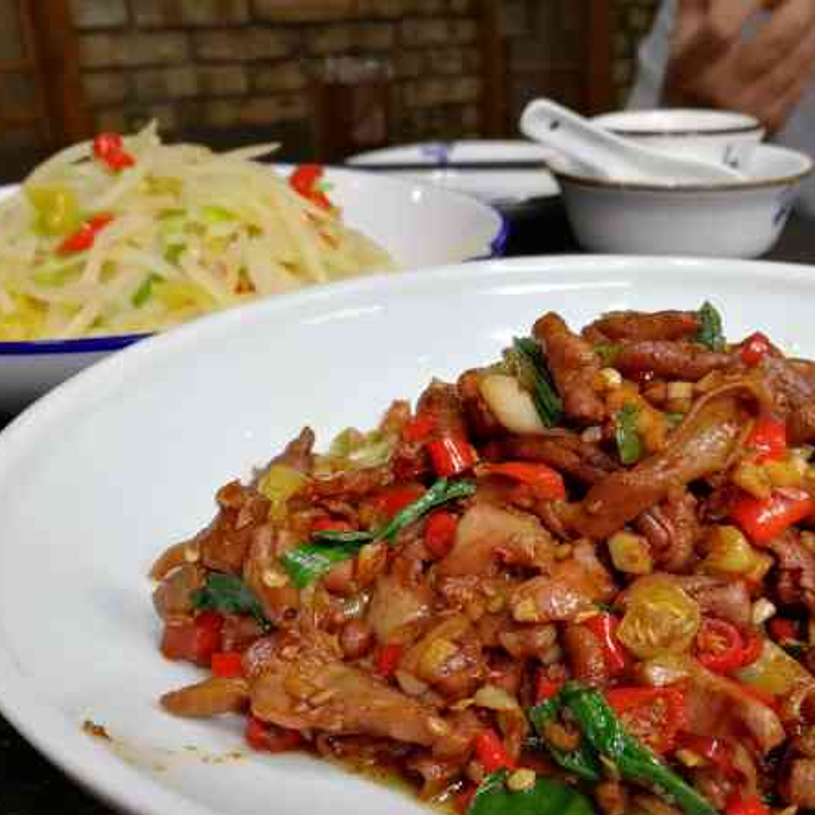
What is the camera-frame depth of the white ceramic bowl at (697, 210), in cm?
50.1
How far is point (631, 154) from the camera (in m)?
0.527
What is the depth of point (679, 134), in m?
0.553
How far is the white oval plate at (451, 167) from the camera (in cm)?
63.8
